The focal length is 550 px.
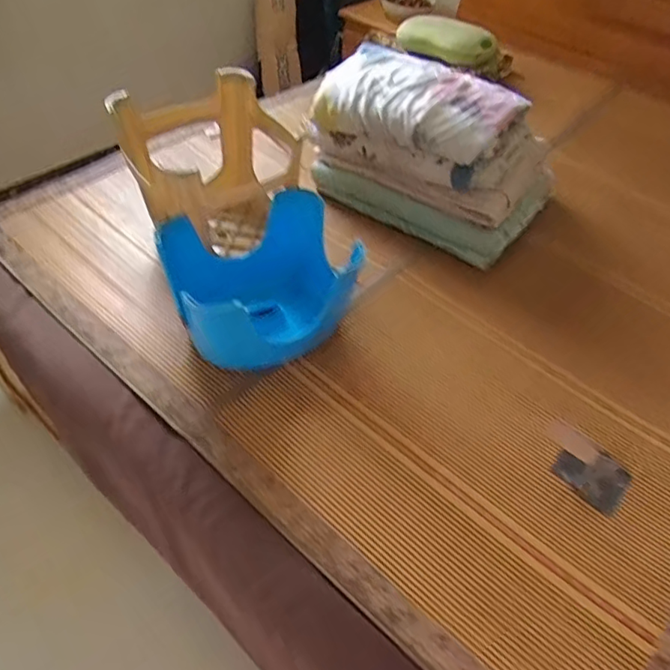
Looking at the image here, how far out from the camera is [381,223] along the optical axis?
1307 mm

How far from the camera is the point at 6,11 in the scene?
1755 millimetres

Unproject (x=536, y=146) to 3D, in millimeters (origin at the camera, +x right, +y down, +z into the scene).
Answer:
(442, -413, 1212)

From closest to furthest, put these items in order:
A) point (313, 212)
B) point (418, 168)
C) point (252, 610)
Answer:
point (252, 610)
point (313, 212)
point (418, 168)

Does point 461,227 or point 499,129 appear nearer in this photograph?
point 499,129

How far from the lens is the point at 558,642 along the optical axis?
72.8 cm

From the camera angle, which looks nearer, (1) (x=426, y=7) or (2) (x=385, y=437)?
(2) (x=385, y=437)

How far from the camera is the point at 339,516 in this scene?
814 millimetres

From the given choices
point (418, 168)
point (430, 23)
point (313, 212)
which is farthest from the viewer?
point (430, 23)

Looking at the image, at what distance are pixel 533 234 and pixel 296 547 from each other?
2.924ft

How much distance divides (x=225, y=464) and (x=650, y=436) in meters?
0.703

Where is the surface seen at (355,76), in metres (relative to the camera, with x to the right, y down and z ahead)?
(0.044, -0.550, 1.177)

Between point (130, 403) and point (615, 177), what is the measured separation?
4.162 feet

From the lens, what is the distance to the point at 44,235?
1162 millimetres

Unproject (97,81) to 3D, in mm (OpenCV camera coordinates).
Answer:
(-907, -967, 2110)

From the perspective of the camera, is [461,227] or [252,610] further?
[461,227]

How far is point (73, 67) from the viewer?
2004mm

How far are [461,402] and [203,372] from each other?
44.7cm

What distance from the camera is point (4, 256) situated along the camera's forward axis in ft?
3.628

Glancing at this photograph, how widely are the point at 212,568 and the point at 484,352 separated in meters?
0.617

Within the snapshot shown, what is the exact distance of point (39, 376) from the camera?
0.932 meters

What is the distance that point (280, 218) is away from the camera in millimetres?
1033

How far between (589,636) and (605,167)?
1117 mm
